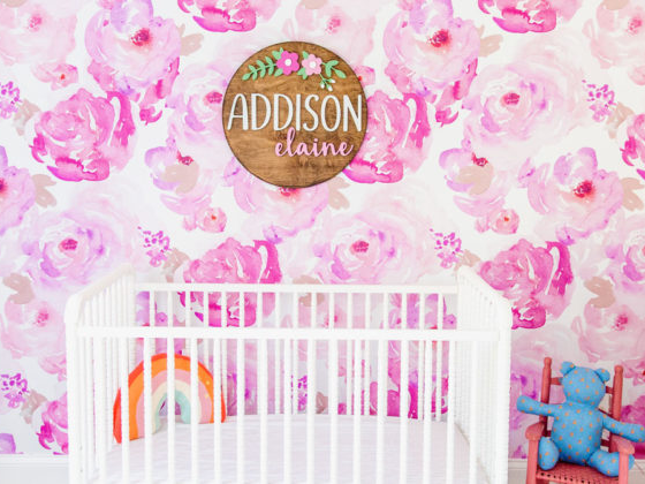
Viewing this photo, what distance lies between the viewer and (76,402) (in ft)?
6.20

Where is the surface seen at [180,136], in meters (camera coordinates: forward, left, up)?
(2.53, 0.50, 0.37)

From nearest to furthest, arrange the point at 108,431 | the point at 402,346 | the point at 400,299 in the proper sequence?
1. the point at 402,346
2. the point at 108,431
3. the point at 400,299

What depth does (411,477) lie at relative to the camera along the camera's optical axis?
6.44 ft

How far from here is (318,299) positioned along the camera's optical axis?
2.59 metres

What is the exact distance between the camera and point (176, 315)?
2.58m

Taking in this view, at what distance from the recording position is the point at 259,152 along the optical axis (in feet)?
8.28

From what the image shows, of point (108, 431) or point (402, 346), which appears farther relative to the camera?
point (108, 431)

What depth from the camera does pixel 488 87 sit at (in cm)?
251

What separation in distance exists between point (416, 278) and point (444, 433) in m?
0.56

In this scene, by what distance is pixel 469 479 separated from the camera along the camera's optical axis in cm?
191

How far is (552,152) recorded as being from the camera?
2526 mm

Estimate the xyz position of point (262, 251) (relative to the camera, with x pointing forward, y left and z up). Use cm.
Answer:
(256, 22, -3)

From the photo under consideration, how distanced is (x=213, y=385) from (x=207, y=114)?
93 cm

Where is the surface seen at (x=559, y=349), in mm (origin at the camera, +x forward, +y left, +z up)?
(2597, -847, -386)

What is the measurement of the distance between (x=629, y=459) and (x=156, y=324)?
159 centimetres

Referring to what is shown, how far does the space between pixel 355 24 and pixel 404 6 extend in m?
0.18

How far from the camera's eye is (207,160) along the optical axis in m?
2.54

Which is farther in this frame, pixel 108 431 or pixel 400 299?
pixel 400 299

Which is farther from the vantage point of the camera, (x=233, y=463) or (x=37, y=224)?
(x=37, y=224)

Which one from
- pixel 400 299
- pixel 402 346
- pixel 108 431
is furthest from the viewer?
pixel 400 299

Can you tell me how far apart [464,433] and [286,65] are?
4.47 feet

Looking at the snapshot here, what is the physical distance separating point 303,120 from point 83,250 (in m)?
0.91
